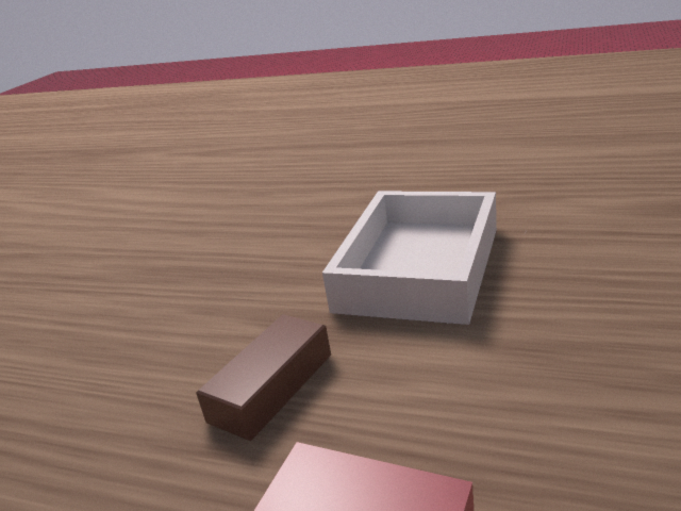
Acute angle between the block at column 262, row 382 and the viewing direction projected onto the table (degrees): 37
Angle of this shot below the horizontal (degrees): 28
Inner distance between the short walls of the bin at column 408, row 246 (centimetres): 7.1
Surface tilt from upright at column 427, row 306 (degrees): 0
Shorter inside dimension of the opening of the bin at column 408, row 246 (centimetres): 5.0
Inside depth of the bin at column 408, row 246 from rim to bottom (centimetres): 1.6
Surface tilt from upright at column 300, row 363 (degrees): 0
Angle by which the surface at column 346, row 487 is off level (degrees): 0
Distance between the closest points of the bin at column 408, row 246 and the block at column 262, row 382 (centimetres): 2.4
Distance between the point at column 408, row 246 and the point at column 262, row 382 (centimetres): 11.6
